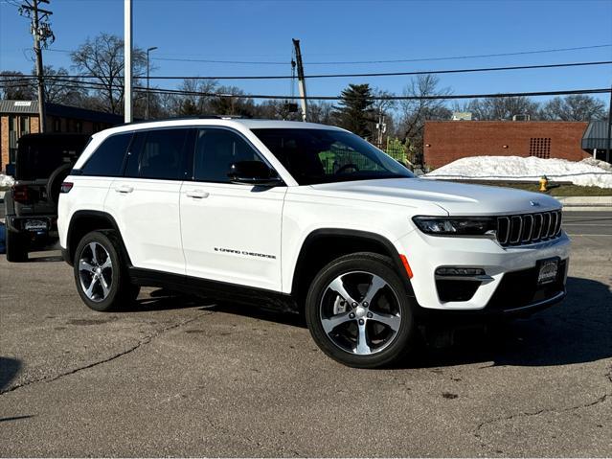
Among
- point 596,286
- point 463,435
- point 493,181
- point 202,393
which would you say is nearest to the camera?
point 463,435

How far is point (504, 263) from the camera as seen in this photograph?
176 inches

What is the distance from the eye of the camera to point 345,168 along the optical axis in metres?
5.77

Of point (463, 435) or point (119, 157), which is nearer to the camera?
point (463, 435)

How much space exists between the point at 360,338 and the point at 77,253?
3.61 meters

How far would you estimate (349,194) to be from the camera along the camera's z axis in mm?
4902

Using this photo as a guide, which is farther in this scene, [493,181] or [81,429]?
[493,181]

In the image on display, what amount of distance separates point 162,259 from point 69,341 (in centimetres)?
109

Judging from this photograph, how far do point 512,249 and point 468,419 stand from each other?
1.28 metres

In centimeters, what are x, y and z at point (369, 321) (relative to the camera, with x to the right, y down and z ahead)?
(47, 68, 485)

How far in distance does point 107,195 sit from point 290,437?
12.5ft

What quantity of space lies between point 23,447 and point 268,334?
2647mm

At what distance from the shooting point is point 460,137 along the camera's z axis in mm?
62219

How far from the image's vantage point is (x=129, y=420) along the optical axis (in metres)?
3.93

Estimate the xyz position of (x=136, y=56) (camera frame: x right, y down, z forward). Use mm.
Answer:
(-16635, -17011, 64000)

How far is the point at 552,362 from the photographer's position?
5.03 meters

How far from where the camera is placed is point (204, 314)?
6.73m

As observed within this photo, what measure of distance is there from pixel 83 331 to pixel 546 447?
13.8 ft

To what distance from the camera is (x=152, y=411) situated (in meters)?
4.07

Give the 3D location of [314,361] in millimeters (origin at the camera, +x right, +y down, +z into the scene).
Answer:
(67, 1034, 5102)

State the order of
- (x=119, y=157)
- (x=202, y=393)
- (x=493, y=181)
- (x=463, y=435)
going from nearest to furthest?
(x=463, y=435), (x=202, y=393), (x=119, y=157), (x=493, y=181)

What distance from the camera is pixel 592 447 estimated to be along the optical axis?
3.54m
